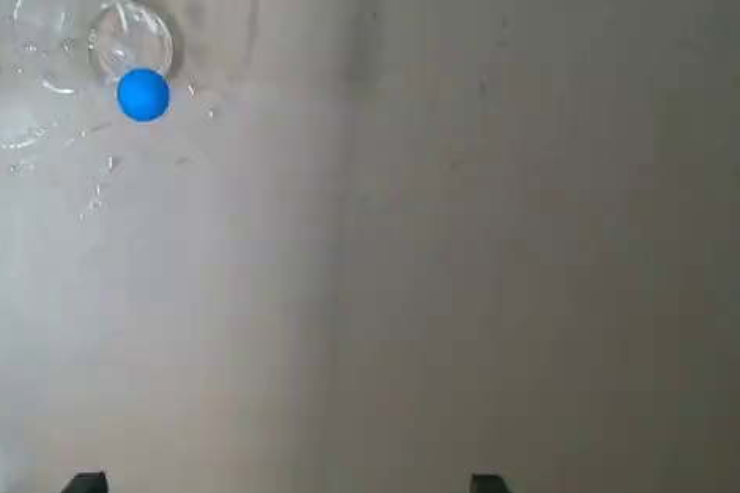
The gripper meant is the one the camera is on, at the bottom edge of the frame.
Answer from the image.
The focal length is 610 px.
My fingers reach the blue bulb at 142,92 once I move eleven centimetres left, fourteen centimetres up and twenty-five centimetres forward.
